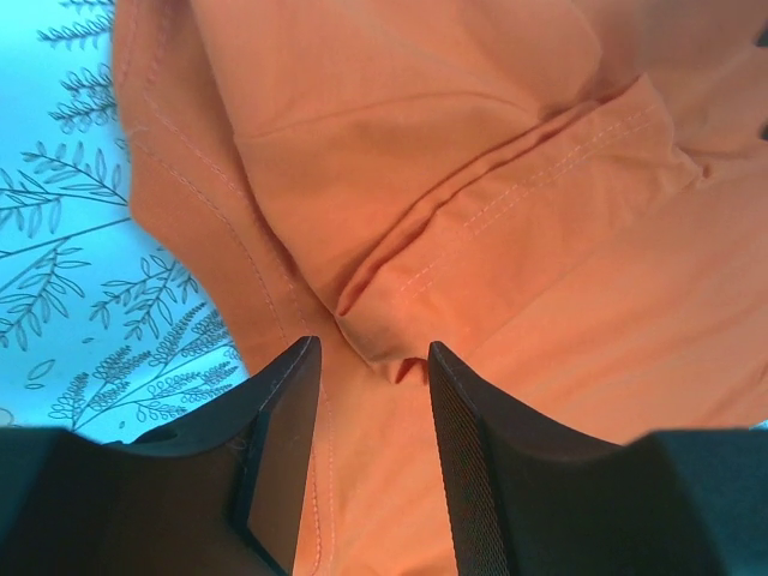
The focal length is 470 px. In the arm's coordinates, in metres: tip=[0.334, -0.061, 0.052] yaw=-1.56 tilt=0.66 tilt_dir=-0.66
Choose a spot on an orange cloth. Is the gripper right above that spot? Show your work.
Orange cloth: pixel (521, 183)
Where the gripper would land: (356, 334)
Offset right in the picture: about 0.070 m
Offset up in the picture: about 0.044 m
Picture right, in the arm's axes = (cos(yaw), sin(yaw)) = (cos(-1.56), sin(-1.56)) = (0.011, -1.000)
Picture up, in the arm's axes = (-sin(yaw), cos(yaw)) = (1.000, 0.011)
Move = offset right * picture right + offset up * picture up = 0.070 * (0.011, -1.000) + 0.044 * (1.000, 0.011) = (0.045, -0.070) m
Goal = tip + move = (0.334, -0.061) + (0.045, -0.070) = (0.379, -0.131) m
Distance to move = sqrt(0.045^2 + (-0.070)^2) = 0.083 m
Lined up (within 0.02 m)? 0.083 >= 0.02, so no
